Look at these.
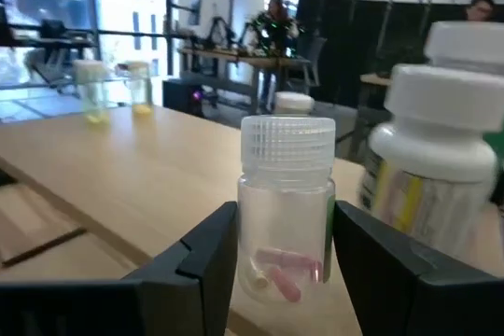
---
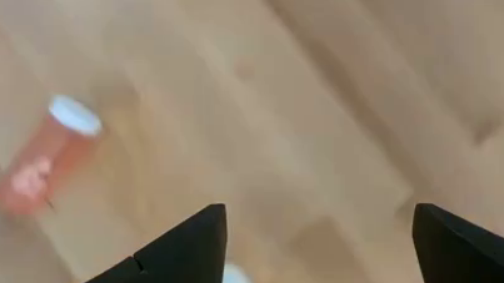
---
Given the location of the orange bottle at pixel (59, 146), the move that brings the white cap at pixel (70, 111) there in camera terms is 1.0 centimeters to the left, 1.8 centimeters down and 0.8 centimeters forward.
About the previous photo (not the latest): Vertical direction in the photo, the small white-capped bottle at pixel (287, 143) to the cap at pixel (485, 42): up.
